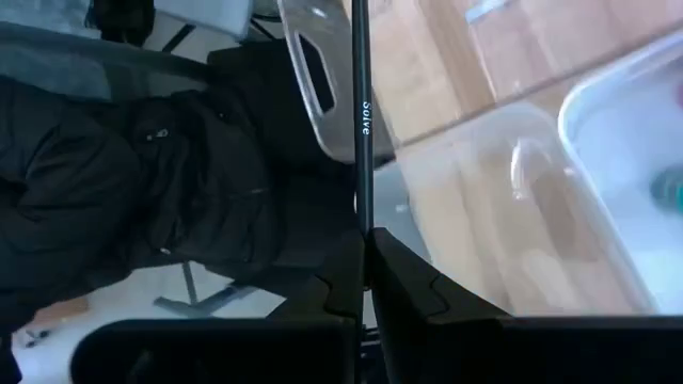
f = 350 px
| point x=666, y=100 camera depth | 22cm |
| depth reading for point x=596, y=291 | 25cm |
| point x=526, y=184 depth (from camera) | 27cm |
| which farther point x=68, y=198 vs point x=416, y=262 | Point x=68, y=198 |
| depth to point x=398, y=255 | 8cm |
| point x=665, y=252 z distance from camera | 22cm |
